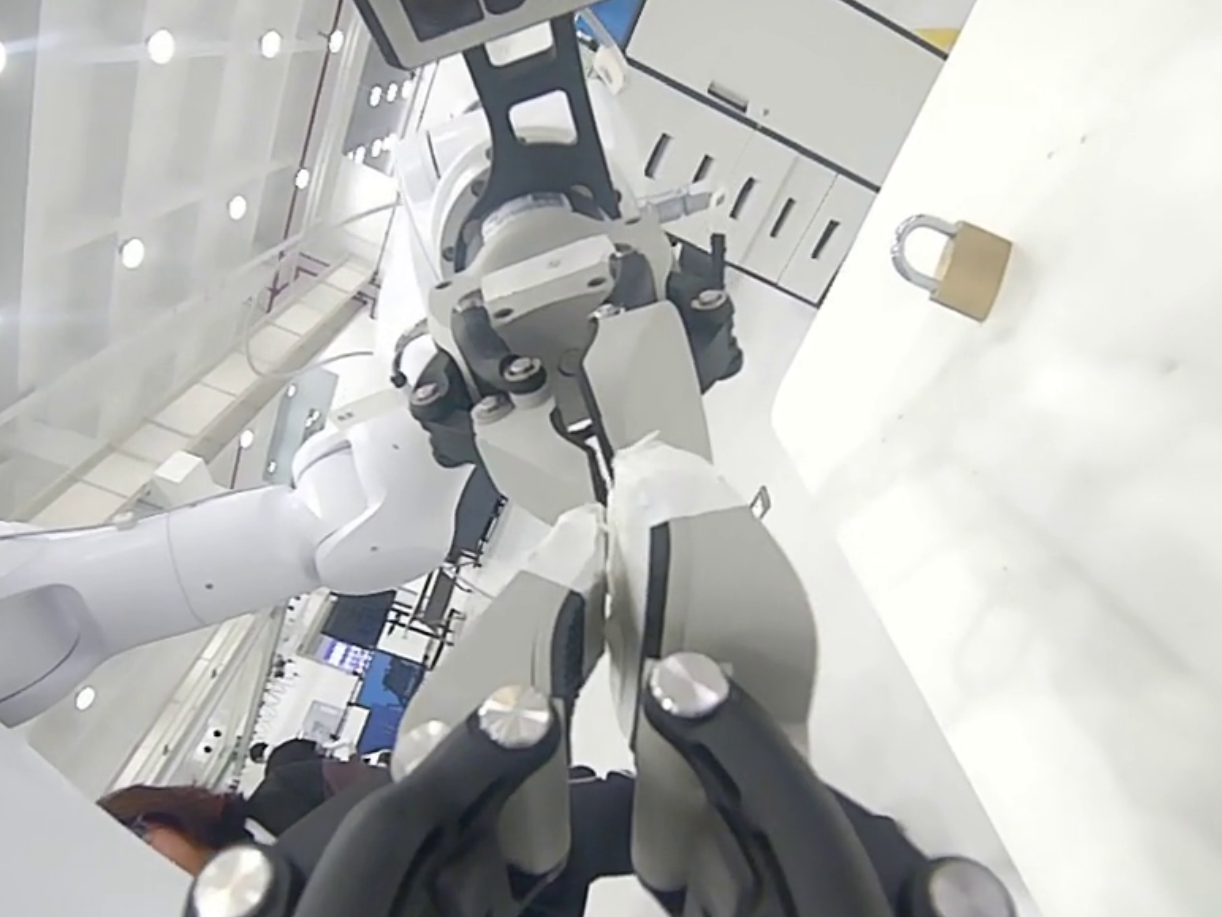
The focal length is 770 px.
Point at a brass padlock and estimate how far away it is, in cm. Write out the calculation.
Position in the image: (974, 258)
Opposite edges: (931, 296), (965, 223)
Span in the image = √((965 − 931)² + (296 − 223)²) = 81 px
Actual span ≈ 4.1 cm
Depth = focal length × actual span / span in the image = 770 × 4.1 / 81 = 39.0 cm
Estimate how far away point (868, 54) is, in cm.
155.6
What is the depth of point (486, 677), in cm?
9.1
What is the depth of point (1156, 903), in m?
0.213
